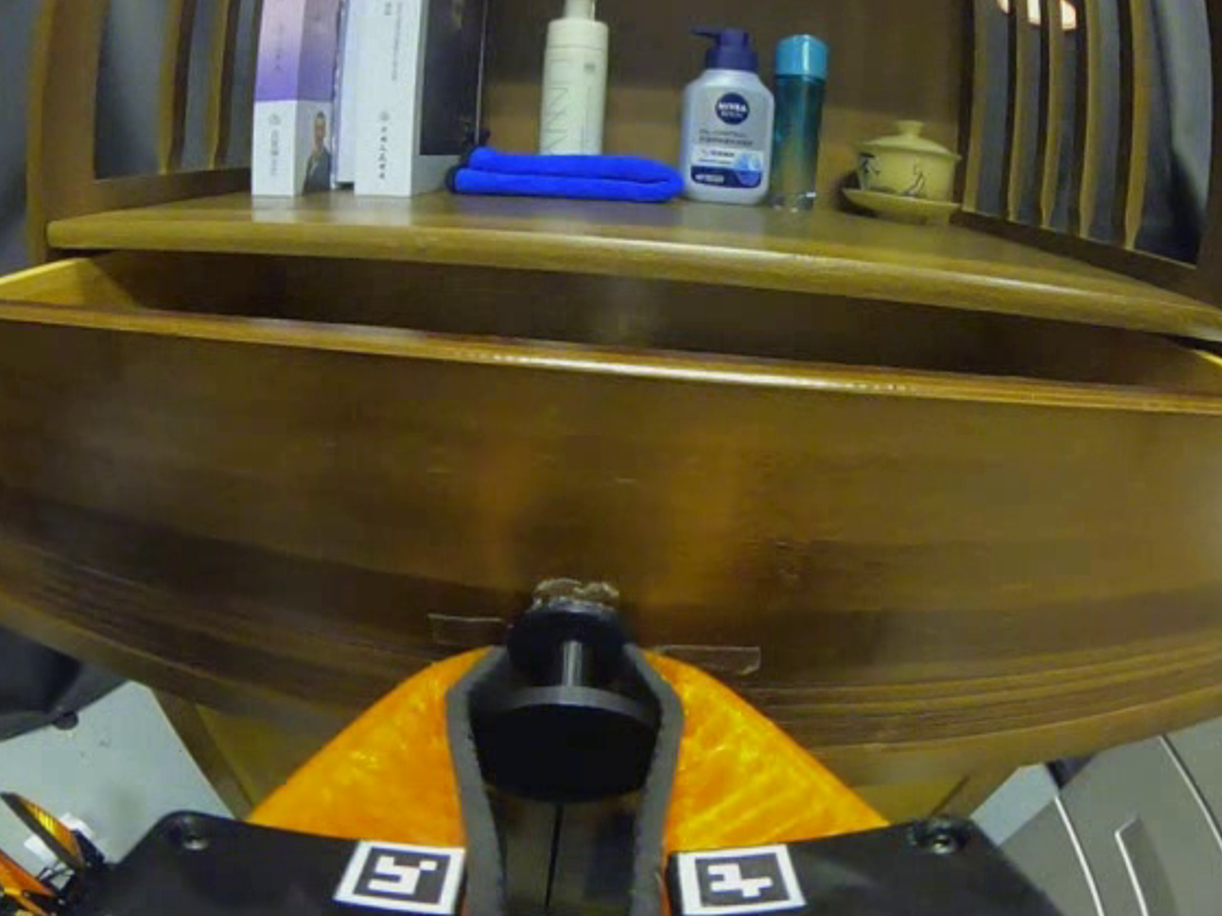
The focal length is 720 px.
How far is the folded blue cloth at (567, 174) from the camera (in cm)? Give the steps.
Physical size ≈ 13.8 cm
Endpoints: (454, 170), (685, 180)
Size in the image = √((685 − 454)² + (180 − 170)²) = 231 px
Depth = focal length × physical size / size in the image = 720 × 13.8 / 231 = 43.0 cm
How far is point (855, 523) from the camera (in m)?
0.15
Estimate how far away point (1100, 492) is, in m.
0.14
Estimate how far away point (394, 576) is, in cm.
16.1
